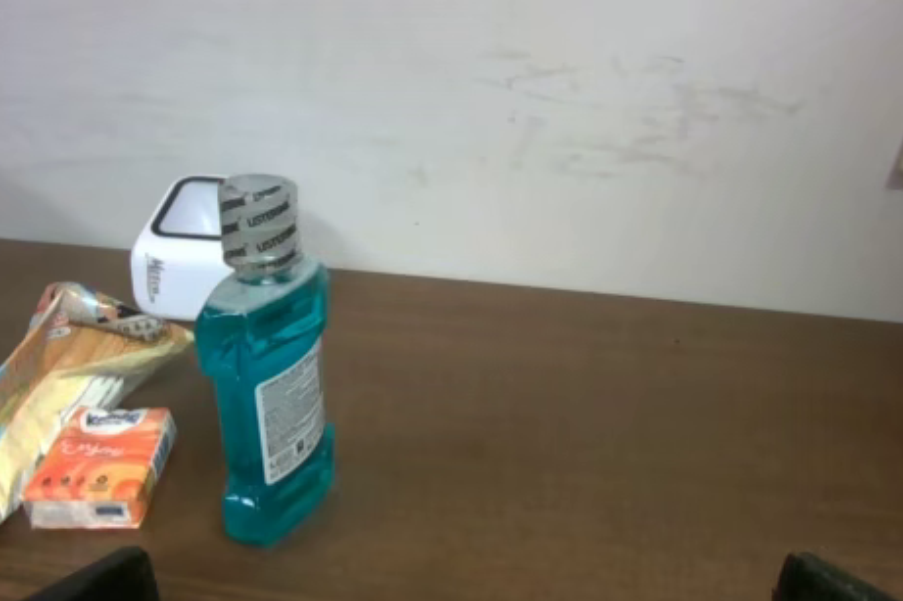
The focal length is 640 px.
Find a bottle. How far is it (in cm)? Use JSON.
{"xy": [265, 312], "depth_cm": 26.3}
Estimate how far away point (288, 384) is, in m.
0.287
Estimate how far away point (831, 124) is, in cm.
53.4
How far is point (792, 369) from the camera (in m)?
0.519
